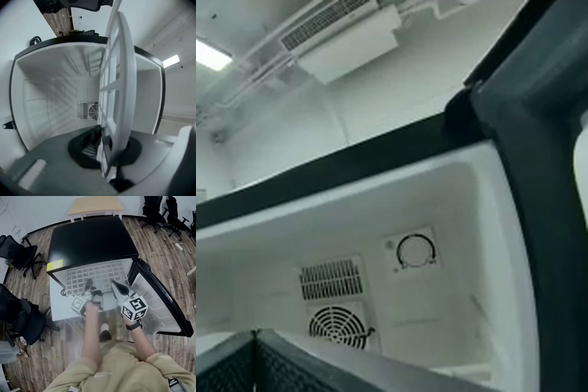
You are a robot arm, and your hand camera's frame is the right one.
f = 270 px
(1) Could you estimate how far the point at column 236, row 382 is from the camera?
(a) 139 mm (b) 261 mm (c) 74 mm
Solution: c
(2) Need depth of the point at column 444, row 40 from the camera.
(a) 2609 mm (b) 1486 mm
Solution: a
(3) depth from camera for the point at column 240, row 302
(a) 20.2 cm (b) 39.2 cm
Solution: b
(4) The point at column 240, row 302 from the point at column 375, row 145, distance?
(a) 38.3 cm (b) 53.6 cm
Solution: a
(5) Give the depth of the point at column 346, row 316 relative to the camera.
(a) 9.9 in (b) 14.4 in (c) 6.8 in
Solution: b
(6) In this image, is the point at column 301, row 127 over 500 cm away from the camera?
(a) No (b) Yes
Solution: a
